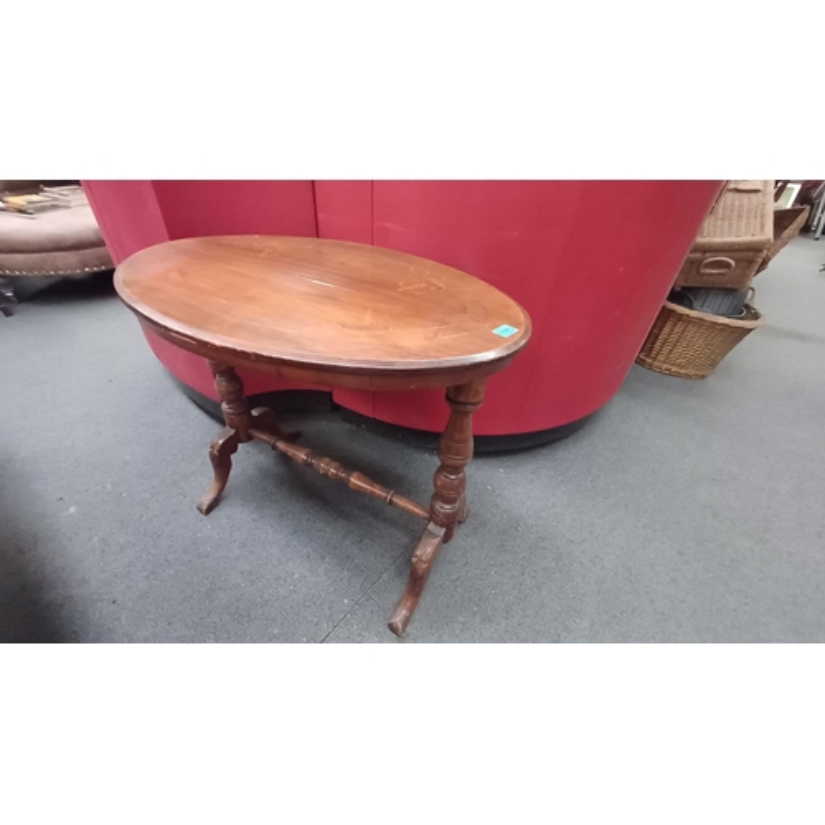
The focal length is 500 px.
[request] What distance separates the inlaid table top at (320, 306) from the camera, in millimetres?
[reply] 864 millimetres
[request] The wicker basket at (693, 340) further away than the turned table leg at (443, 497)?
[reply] yes
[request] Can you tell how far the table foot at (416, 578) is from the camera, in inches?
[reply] 41.9 inches
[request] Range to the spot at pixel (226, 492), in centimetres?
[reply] 134.4 centimetres
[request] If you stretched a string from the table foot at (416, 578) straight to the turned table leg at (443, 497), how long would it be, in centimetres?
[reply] 18.6 centimetres
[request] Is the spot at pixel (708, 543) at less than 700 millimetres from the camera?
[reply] no
